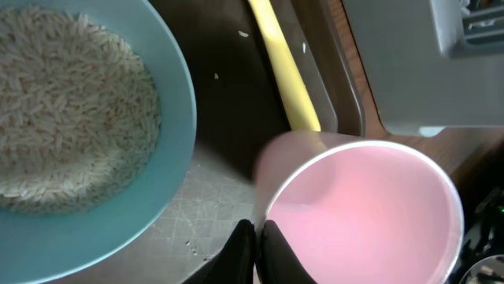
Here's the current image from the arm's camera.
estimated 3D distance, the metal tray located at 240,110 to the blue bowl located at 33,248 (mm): 118
